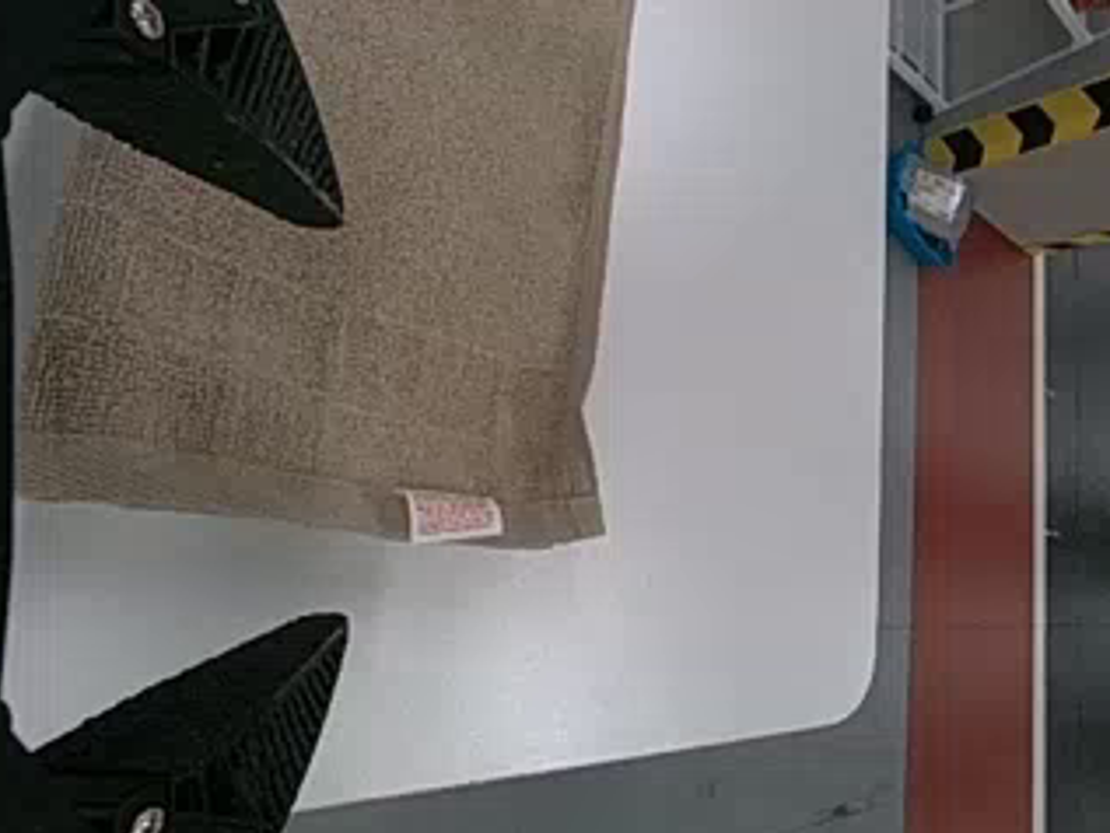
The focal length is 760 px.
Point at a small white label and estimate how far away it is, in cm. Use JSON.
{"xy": [449, 516], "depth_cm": 23.5}
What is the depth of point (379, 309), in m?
0.25
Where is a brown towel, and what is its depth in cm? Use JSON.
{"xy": [285, 372], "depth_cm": 22.6}
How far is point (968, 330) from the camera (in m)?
2.42
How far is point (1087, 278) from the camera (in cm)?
323.7
